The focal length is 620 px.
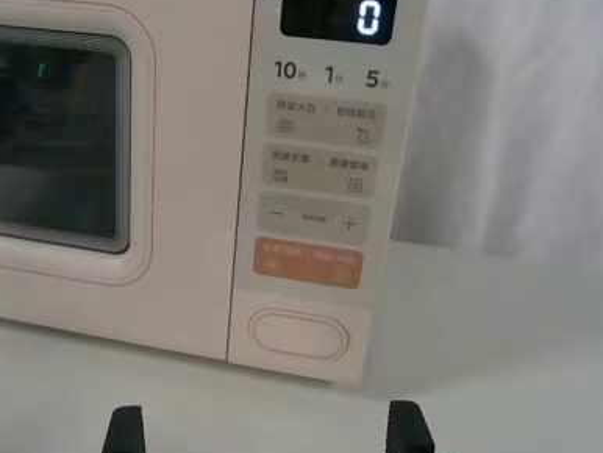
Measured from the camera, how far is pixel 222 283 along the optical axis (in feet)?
1.151

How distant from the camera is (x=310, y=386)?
1.254 ft

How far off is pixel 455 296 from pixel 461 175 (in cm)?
18.8

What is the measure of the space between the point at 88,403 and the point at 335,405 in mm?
143

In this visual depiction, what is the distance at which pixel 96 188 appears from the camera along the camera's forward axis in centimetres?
34.5

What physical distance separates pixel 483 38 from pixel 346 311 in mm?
379

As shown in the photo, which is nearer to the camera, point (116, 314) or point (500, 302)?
point (116, 314)

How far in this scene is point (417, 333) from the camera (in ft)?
1.487

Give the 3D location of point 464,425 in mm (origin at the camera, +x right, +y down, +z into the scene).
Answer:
(94, 116, 371)

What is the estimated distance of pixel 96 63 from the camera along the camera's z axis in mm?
315

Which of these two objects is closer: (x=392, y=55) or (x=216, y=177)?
(x=392, y=55)

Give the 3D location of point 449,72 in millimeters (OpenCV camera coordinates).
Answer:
(145, -153, 626)

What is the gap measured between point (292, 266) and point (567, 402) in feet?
0.662

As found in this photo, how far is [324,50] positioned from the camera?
296 mm

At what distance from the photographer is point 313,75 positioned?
11.87 inches

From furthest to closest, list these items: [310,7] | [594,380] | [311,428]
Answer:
[594,380] → [311,428] → [310,7]

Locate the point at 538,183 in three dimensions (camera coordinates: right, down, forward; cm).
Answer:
(23.9, -4.4, 65.4)

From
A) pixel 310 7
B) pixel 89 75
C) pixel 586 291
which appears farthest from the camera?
pixel 586 291

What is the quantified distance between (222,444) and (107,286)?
0.115 metres

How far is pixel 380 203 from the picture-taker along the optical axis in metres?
0.323

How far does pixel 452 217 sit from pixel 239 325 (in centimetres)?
38.0

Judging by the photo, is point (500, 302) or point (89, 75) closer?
point (89, 75)

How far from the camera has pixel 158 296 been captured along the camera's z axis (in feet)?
1.180
